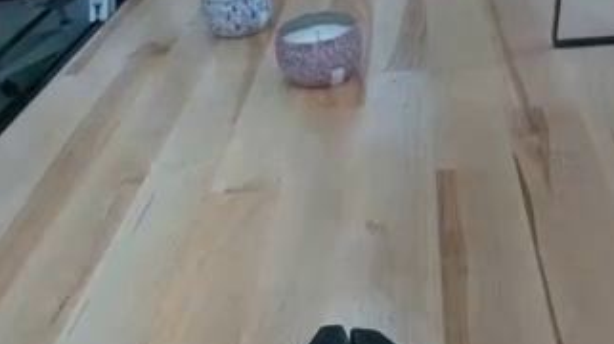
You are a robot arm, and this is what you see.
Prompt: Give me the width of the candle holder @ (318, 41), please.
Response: Looks like 6.1 cm.

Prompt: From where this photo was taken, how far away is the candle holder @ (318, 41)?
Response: 42.5 cm.

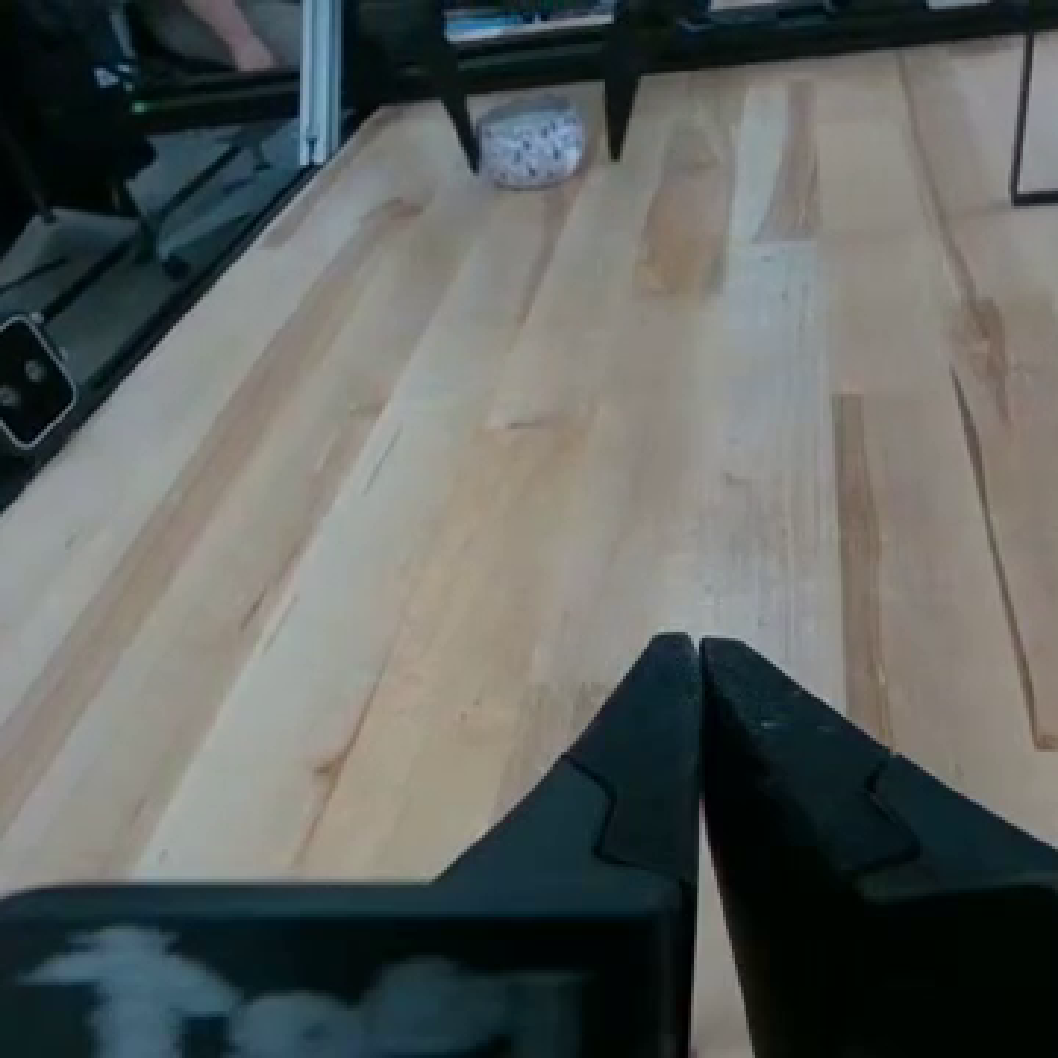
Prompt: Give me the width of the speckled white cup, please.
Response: Looks like 5.6 cm.

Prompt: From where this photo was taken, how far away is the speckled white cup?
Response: 53.1 cm.

